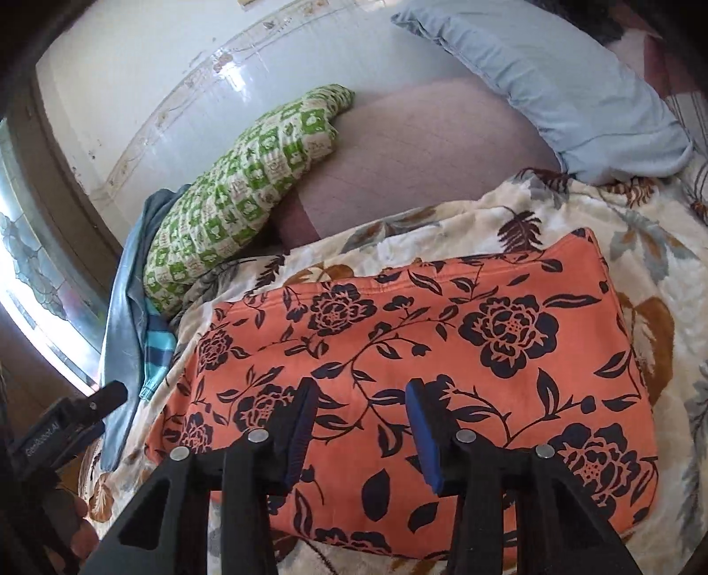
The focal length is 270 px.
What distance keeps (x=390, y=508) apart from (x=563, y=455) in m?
0.112

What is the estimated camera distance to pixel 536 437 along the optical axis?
0.131 m

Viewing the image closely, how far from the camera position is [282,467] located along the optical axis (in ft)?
0.218

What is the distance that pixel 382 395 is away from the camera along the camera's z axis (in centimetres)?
19.3

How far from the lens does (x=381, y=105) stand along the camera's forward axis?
0.400 meters

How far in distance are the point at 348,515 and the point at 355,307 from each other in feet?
0.647

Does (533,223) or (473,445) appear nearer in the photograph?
(473,445)

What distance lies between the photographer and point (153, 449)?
21.8 cm

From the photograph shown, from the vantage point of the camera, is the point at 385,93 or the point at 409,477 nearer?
the point at 409,477

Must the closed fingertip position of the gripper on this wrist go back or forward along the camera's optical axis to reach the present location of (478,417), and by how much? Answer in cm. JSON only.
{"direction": "forward", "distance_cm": 2.8}

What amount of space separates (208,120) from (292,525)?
3.125ft

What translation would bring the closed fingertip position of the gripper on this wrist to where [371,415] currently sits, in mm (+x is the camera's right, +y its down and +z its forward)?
(8, 38, 56)

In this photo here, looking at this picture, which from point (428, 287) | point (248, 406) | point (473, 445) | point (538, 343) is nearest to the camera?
point (473, 445)

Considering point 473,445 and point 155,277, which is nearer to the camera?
point 473,445

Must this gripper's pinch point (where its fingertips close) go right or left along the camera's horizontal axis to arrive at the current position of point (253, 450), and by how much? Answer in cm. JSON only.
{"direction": "left", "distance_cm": 3.2}

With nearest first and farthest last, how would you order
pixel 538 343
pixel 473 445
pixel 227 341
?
pixel 473 445, pixel 538 343, pixel 227 341

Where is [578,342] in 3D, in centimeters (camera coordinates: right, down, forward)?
(15.0, 2.1, 14.0)

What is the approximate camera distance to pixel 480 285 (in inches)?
9.25

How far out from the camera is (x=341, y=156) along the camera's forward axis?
1.325 ft

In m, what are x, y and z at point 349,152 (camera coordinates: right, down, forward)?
(-0.015, -0.267, 0.400)

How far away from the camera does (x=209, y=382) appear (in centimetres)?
26.5

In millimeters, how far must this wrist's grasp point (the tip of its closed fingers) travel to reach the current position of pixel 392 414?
67

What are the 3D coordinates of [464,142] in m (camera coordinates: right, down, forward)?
(0.169, -0.271, 0.349)

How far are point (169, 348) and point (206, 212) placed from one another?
0.265m

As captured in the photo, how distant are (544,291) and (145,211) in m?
0.779

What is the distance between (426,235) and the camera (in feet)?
1.073

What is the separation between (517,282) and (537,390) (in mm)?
102
